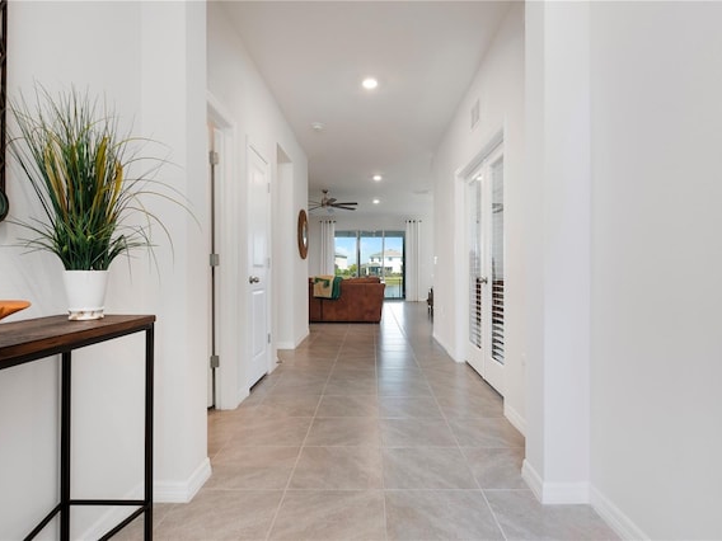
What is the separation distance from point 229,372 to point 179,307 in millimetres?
1284

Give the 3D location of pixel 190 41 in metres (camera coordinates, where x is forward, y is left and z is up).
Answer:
(1.74, 0.75, 1.00)

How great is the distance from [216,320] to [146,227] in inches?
51.1

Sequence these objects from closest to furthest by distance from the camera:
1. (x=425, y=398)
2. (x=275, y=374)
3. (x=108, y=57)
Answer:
(x=108, y=57) < (x=425, y=398) < (x=275, y=374)

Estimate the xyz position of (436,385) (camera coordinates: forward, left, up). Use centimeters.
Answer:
(338, -65, -99)

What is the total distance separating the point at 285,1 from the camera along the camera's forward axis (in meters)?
2.61

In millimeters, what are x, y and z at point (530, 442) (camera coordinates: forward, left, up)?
(1821, -787, -798)

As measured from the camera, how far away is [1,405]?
1115mm

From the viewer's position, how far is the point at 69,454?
4.26 feet

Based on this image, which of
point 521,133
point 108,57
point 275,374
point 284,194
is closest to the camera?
point 108,57

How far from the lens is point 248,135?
3.25 m

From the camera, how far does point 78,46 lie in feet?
4.47

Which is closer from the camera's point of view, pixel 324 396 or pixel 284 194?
pixel 324 396

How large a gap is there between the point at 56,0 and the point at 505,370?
2979 mm

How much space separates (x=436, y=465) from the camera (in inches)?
78.8

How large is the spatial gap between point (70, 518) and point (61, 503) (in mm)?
115

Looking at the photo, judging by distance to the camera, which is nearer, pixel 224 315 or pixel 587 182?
pixel 587 182

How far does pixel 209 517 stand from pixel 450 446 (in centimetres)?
128

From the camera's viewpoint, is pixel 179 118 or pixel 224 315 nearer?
pixel 179 118

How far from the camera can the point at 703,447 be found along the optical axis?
1131 mm

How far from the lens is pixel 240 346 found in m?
3.01

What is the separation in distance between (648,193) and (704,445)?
802 millimetres

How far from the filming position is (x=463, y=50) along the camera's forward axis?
3.14 m
